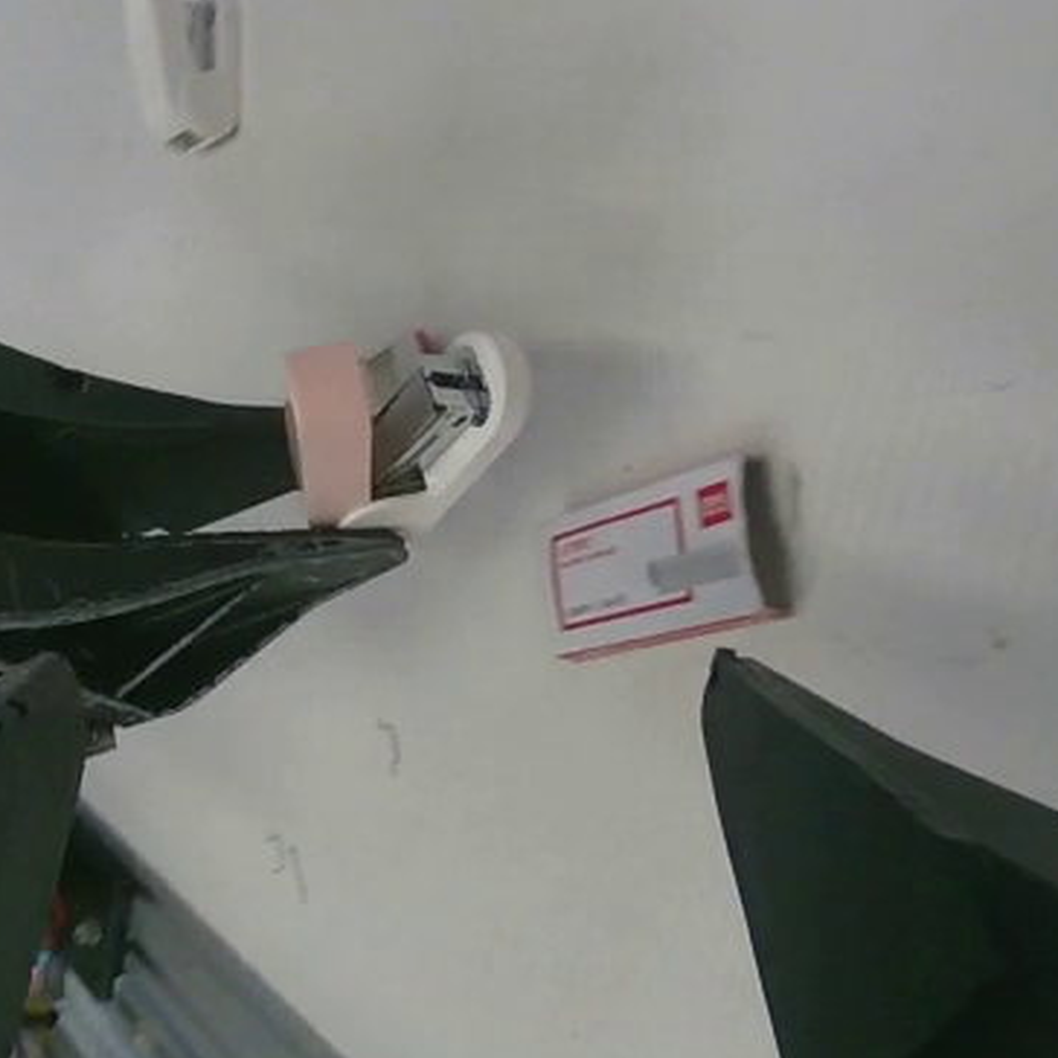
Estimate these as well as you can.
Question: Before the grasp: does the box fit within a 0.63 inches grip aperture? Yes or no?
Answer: no

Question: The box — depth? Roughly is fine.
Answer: about 11 inches

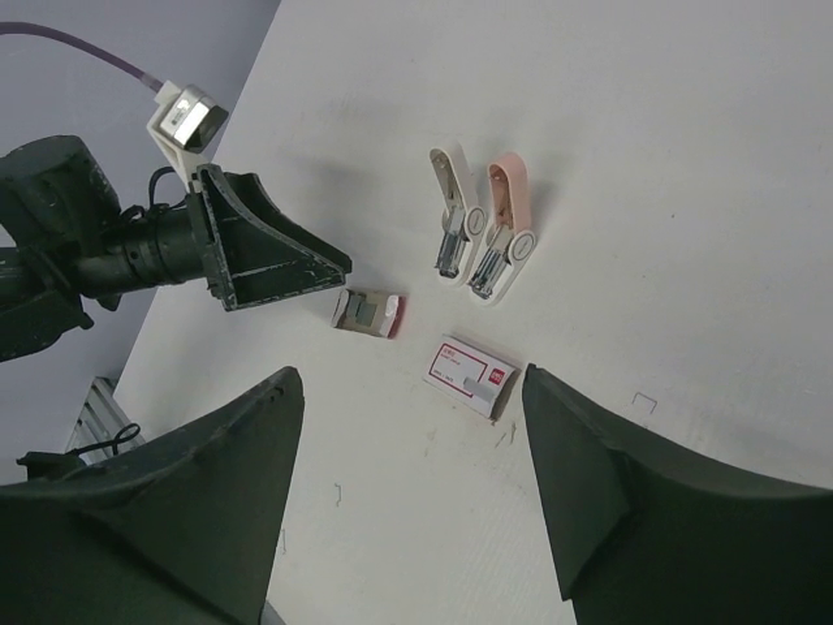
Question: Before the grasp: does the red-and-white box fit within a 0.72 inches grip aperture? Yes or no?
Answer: no

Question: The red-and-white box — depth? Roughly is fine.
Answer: about 14 inches

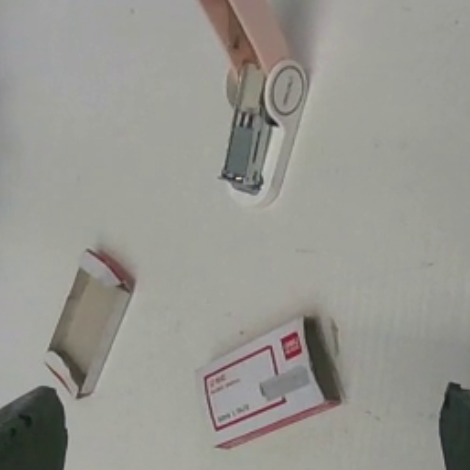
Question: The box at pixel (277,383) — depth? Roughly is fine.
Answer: about 12 inches

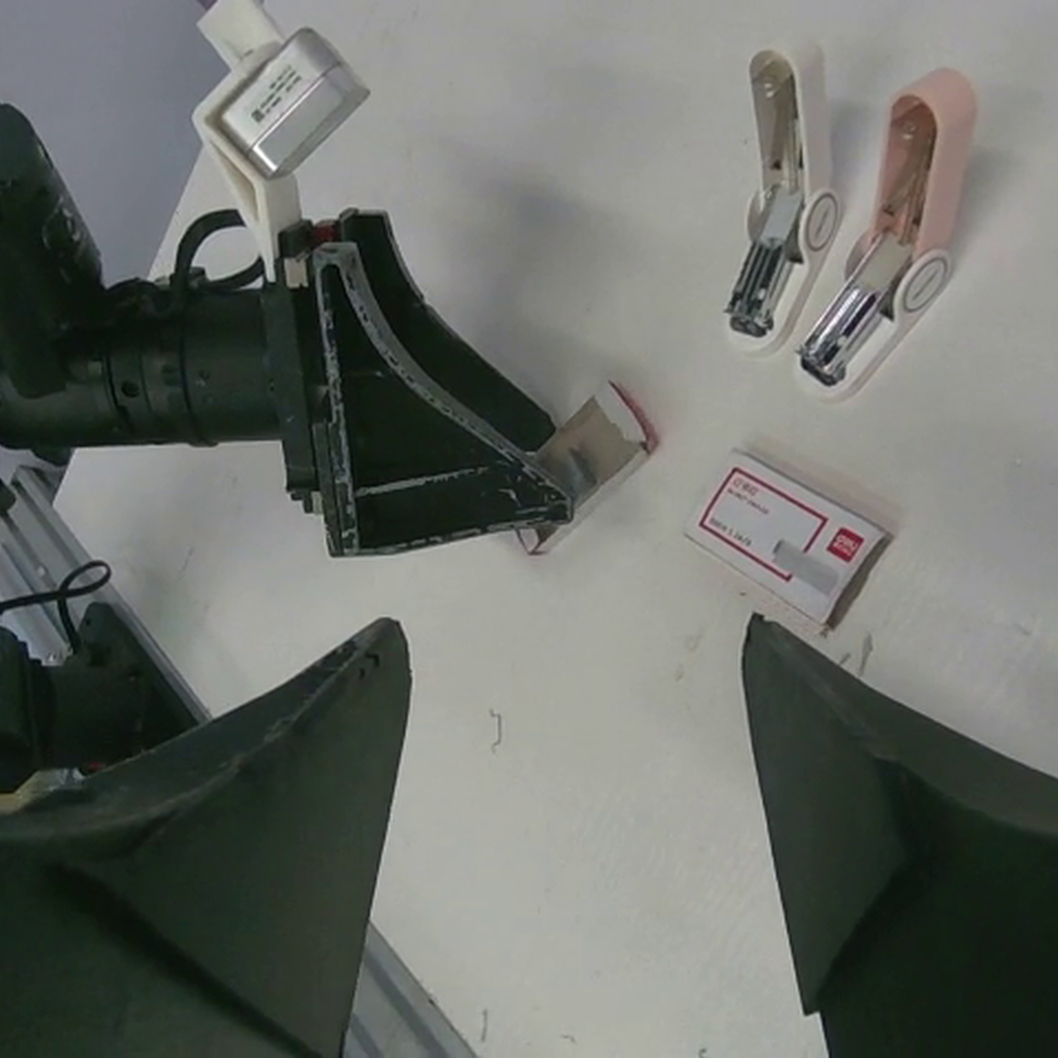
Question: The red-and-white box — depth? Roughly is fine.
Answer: about 12 inches

